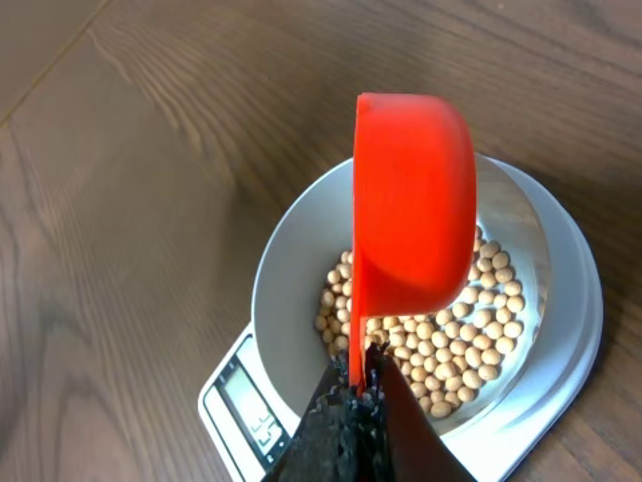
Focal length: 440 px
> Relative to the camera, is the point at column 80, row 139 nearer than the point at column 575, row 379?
no
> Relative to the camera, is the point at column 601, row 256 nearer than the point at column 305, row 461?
no
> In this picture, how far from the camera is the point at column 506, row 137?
253 millimetres
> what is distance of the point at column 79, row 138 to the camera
565 millimetres
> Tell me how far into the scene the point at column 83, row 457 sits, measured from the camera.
327 millimetres
